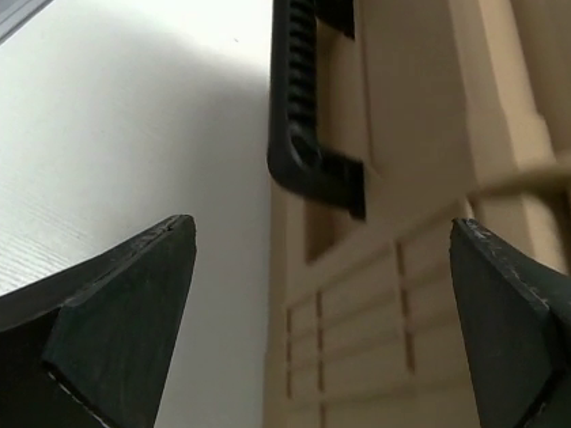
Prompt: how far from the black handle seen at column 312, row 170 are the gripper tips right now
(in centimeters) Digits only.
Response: 11.0

